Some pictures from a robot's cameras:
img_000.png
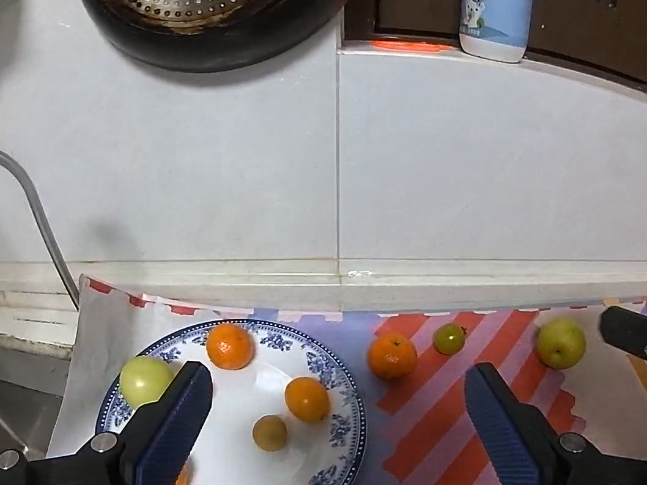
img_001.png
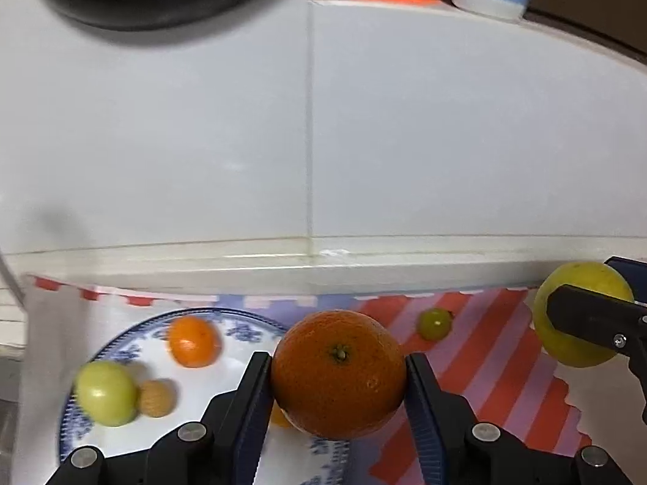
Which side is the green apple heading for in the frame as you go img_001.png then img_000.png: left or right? Right
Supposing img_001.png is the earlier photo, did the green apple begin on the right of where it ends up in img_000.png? No
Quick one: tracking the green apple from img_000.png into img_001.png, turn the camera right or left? Left
